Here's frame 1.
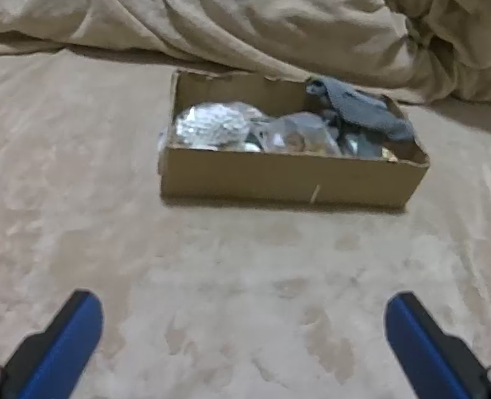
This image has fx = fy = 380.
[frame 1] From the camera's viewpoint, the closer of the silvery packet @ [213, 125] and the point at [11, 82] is the silvery packet @ [213, 125].
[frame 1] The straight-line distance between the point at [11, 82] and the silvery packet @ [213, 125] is 0.33 m.
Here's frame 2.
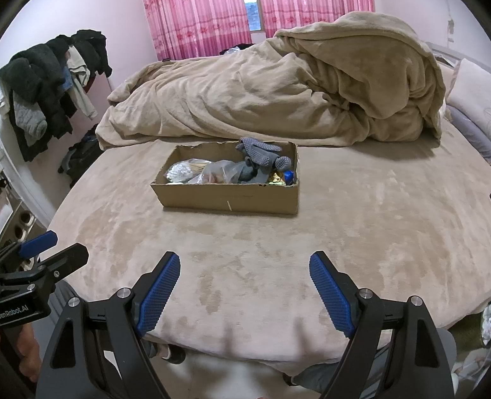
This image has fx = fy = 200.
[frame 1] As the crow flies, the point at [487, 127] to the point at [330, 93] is 0.40 m.
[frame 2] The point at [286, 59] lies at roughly 0.40 m from the camera.
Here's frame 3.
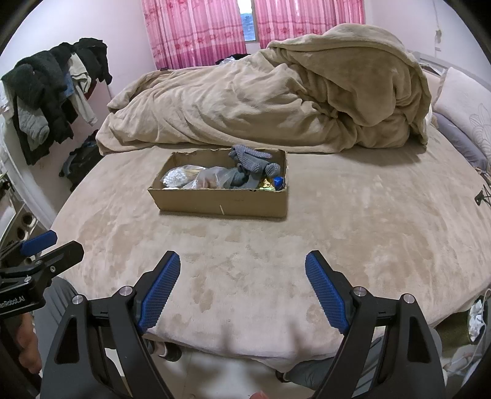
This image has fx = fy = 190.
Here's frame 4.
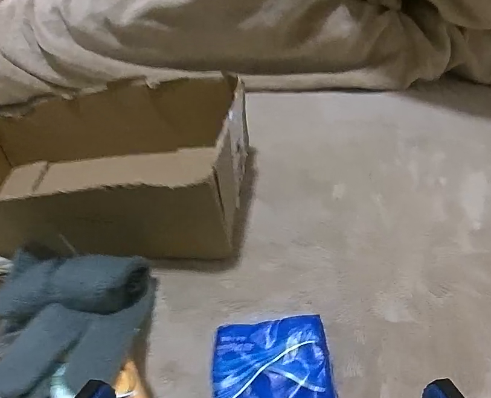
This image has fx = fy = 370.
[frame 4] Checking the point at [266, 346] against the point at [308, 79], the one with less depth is the point at [266, 346].
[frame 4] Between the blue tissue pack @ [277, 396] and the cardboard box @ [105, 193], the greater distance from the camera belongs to the cardboard box.
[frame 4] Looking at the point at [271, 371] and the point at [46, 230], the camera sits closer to the point at [271, 371].
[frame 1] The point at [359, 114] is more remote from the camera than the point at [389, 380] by 0.09 m.
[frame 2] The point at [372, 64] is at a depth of 0.26 m.
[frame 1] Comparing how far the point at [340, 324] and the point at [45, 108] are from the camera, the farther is the point at [45, 108].
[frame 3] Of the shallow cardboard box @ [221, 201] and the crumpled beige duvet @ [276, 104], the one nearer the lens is the shallow cardboard box.
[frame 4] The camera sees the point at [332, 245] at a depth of 0.23 m.
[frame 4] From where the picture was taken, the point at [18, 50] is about 0.41 m away.
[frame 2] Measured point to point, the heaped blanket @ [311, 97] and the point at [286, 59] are 0.12 m apart.
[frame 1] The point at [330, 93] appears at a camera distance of 0.38 m.
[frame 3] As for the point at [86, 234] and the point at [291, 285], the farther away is the point at [86, 234].
